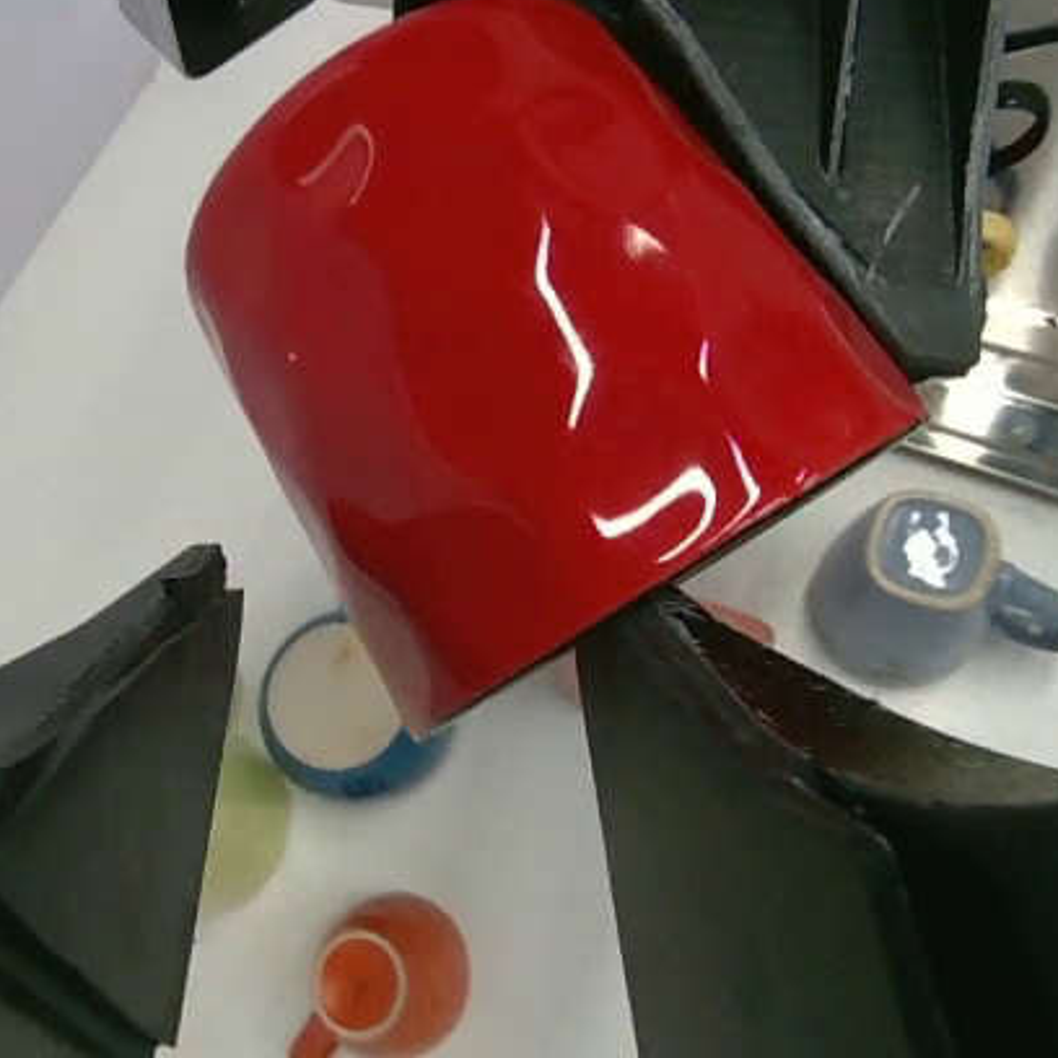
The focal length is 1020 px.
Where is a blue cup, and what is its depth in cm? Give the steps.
Location: (338, 740)
Endpoints: (278, 655), (400, 789)
Span in the image = sqrt((400 - 278)**2 + (789 - 655)**2) = 181 px
Physical span ~ 7.6 cm
Distance from the camera = focal length * physical span / span in the image = 1020 * 7.6 / 181 = 42.8 cm
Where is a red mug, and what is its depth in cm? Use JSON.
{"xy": [532, 359], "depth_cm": 12.1}
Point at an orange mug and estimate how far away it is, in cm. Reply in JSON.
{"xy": [390, 981], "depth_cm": 38.4}
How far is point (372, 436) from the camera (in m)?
0.131
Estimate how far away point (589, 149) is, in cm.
13.1
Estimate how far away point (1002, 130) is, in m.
0.501
